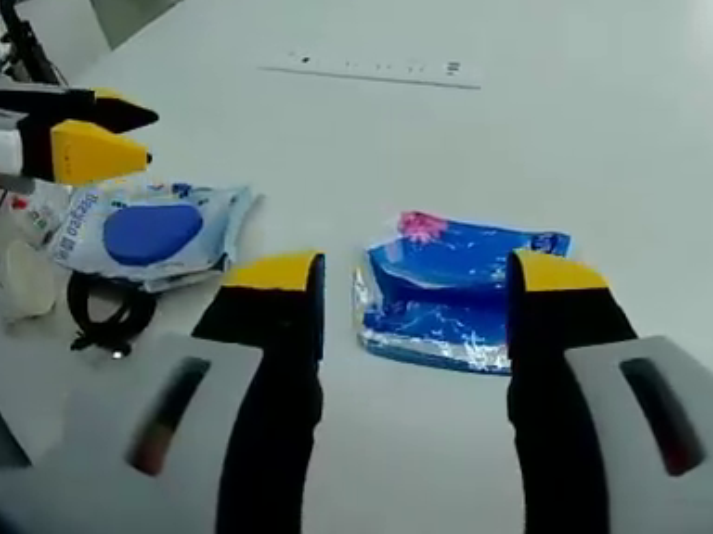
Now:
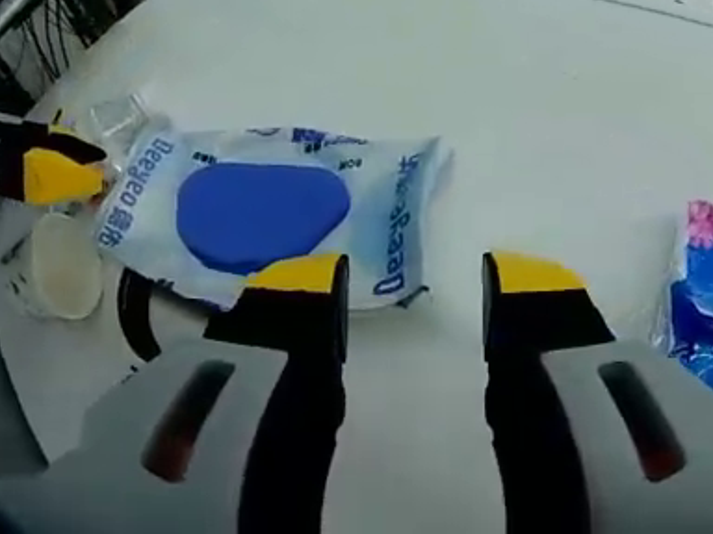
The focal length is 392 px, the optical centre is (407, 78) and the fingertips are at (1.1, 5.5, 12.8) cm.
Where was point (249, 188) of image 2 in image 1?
[146, 219]
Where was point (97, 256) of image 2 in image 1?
[53, 270]
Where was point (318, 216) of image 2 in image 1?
[184, 232]
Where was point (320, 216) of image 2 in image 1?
[185, 232]
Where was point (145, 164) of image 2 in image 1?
[81, 209]
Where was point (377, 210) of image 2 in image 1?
[217, 228]
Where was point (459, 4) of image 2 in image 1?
[282, 94]
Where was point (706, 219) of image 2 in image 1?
[420, 224]
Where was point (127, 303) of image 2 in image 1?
[73, 299]
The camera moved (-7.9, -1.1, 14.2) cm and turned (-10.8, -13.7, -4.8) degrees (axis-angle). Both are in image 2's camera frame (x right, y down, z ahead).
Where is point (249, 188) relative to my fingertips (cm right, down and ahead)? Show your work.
Same point in image 1: (146, 219)
Lens distortion: too large to triangulate
Estimated depth: about 20.7 cm
Right of the camera: about -9.1 cm
Down from the camera: about 6.3 cm
Offset = (right, down, depth) - fingertips = (-9.1, 6.3, 20.7) - (1.1, 5.5, 12.8) = (-10.2, 0.8, 7.9) cm
Would the fingertips close on that exact spot? no
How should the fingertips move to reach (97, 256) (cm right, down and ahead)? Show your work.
Same point in image 1: (53, 270)
Lens distortion: too large to triangulate
Estimated depth: about 20.0 cm
Right of the camera: about -23.1 cm
Down from the camera: about 13.3 cm
Offset = (right, down, depth) - fingertips = (-23.1, 13.3, 20.0) - (1.1, 5.5, 12.8) = (-24.2, 7.8, 7.2) cm
Would the fingertips close on that exact spot? no
